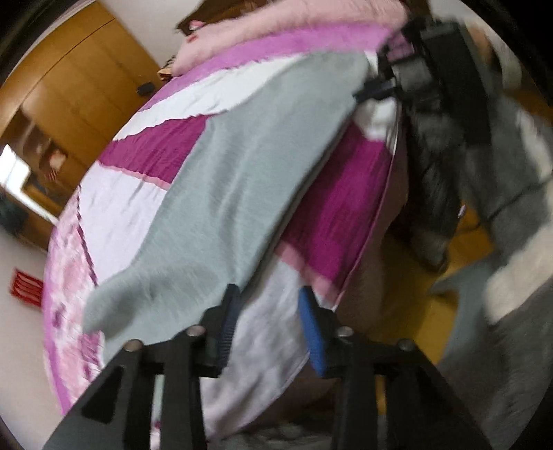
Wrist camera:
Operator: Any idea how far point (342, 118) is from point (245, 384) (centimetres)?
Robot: Approx. 26.2cm.
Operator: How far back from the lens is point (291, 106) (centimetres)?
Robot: Approx. 23.7cm.
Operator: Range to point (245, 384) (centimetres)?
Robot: Approx. 12.5cm.
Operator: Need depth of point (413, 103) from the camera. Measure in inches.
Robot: Approx. 6.1in.
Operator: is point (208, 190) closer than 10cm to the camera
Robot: No.
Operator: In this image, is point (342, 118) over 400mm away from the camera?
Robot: No.
